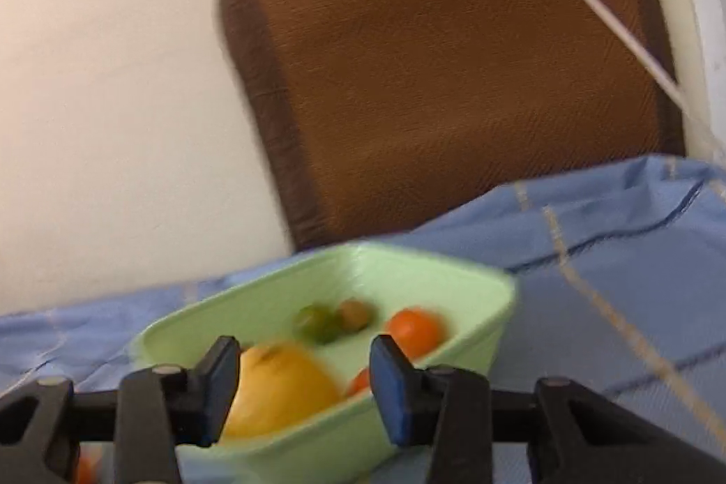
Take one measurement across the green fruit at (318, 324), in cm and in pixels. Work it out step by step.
True span: about 3.2 cm
Edges: (293, 324), (339, 324)
Span in pixels = 339 - 293 = 46 px
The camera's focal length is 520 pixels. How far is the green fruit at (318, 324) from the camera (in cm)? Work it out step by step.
Distance = focal length * true span / span in pixels = 520 * 3.2 / 46 = 36.2 cm
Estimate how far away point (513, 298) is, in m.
0.228
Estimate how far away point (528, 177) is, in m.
0.417
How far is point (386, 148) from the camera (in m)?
0.422
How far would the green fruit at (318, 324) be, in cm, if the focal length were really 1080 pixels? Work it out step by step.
Distance = focal length * true span / span in pixels = 1080 * 3.2 / 46 = 75.1 cm
